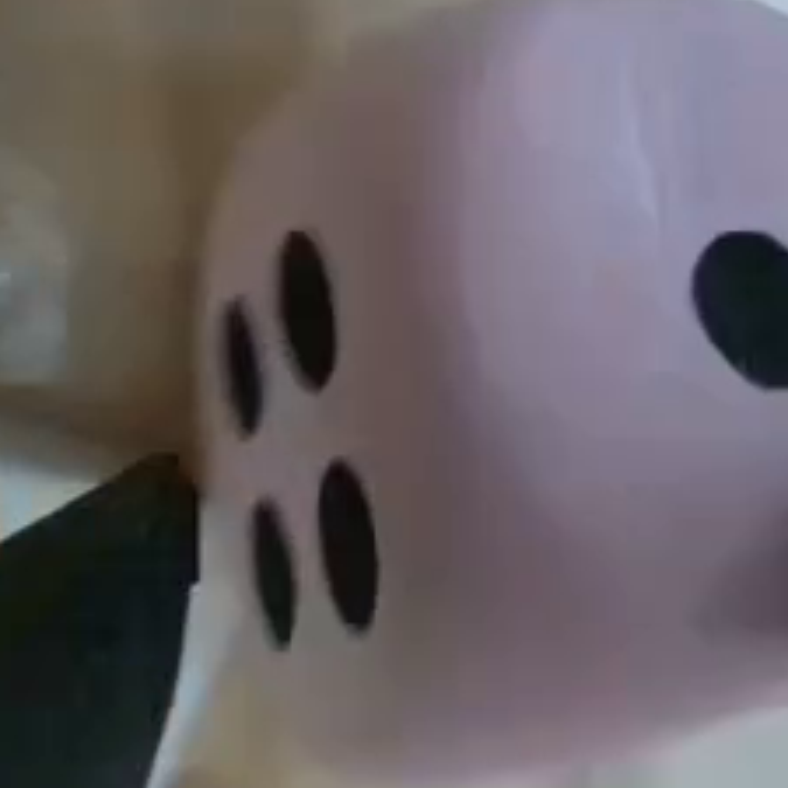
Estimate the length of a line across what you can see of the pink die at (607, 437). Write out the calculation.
True size ≈ 6.6 cm
Edges: (475, 5), (694, 722)
Apparent size = √((694 - 475)² + (722 - 5)²) = 750 px
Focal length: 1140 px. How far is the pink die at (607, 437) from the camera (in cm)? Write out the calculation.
Distance from the camera = focal length · true size / apparent size = 1140 · 6.6 / 750 = 10.0 cm
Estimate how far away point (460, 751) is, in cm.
9.8
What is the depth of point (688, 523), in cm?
9.5
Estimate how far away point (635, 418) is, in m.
0.10
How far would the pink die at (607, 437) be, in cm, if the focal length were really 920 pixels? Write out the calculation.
Distance from the camera = focal length · true size / apparent size = 920 · 6.6 / 750 = 8.1 cm
